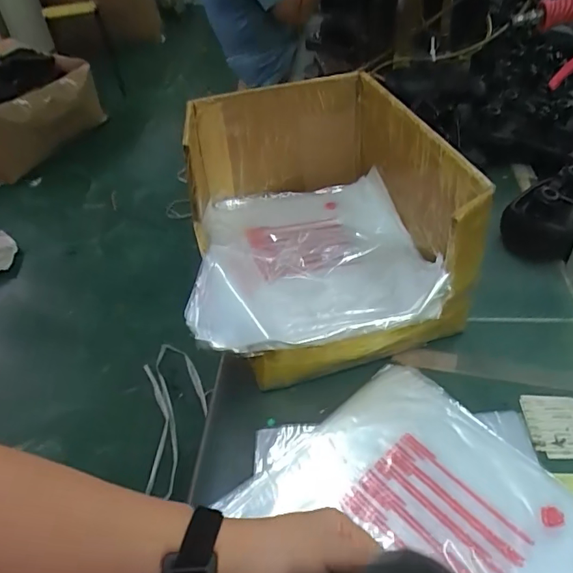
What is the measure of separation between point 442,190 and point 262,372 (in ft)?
1.058

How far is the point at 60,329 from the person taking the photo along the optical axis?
1.796m

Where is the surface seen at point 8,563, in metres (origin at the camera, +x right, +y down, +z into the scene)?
(-0.164, 0.163, 0.302)

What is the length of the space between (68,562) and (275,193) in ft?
2.138

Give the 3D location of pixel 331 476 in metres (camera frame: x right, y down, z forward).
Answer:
(0.050, 0.205, 0.526)

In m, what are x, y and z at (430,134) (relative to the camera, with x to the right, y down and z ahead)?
(0.183, -0.193, 0.592)

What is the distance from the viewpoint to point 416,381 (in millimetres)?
600

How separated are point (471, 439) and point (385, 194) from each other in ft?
1.388

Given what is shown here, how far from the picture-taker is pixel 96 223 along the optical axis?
6.745ft

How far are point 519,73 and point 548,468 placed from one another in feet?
2.944

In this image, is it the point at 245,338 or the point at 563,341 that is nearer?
the point at 245,338

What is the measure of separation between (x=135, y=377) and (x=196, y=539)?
1.252m

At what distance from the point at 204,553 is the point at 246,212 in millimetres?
584

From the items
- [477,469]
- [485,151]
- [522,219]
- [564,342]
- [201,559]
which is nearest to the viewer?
[201,559]

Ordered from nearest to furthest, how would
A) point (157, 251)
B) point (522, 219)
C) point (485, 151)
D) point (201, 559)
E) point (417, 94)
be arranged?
point (201, 559)
point (522, 219)
point (485, 151)
point (417, 94)
point (157, 251)

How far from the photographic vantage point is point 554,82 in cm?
51.8

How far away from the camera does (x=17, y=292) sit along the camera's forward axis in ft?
6.420

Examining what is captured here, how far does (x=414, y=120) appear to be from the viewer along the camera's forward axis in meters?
0.621

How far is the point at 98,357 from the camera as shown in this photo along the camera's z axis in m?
1.663

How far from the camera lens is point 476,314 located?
680mm

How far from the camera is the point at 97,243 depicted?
79.57 inches

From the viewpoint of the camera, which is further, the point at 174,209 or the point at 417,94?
the point at 174,209

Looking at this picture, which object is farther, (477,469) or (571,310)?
(571,310)
